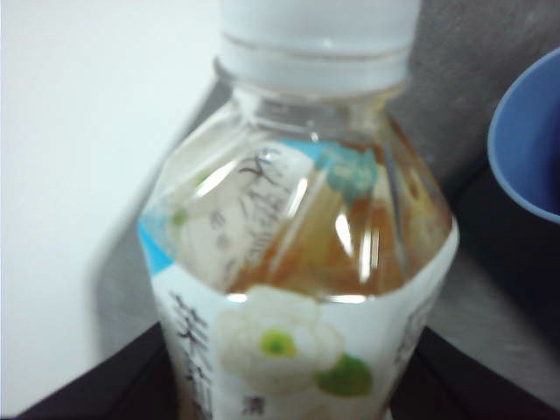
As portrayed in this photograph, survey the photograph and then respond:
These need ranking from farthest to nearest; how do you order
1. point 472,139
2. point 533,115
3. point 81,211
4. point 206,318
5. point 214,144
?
point 81,211 > point 214,144 > point 472,139 > point 533,115 > point 206,318

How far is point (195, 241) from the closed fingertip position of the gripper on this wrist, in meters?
0.142

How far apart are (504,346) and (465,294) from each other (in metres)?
0.041

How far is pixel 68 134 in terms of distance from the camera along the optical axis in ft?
1.906

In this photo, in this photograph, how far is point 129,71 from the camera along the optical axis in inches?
22.13

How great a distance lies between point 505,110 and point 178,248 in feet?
0.609

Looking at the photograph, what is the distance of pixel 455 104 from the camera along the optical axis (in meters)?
0.328

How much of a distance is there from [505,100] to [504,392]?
151mm

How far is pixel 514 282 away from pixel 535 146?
0.350ft

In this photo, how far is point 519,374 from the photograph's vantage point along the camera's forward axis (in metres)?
0.256

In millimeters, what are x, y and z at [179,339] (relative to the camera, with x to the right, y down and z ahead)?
(-23, 28, 87)

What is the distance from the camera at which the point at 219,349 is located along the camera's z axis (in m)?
0.069

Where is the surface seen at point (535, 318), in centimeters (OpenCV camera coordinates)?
(15.9, 6.9, 25.5)

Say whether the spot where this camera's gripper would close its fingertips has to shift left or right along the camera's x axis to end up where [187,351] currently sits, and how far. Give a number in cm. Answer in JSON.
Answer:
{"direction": "left", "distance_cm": 2.1}

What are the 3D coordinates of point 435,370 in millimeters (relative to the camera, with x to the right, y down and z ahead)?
(29, 31, 78)

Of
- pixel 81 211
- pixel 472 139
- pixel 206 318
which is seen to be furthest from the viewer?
pixel 81 211

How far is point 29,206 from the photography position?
60.9 centimetres

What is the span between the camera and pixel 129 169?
0.629 meters

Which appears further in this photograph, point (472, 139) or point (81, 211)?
point (81, 211)

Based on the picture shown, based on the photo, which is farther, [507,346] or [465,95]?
[465,95]

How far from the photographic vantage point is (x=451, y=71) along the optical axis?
0.337 meters

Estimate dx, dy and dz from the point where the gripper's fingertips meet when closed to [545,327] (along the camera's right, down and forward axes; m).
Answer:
(0.161, 0.044, 0.127)

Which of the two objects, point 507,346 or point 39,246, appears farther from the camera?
point 39,246

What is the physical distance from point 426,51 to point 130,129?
0.441 meters

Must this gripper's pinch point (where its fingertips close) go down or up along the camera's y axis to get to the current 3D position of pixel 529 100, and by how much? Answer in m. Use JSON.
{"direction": "up", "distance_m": 0.081}

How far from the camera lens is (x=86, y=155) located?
0.600 meters

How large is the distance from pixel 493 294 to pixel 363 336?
225 millimetres
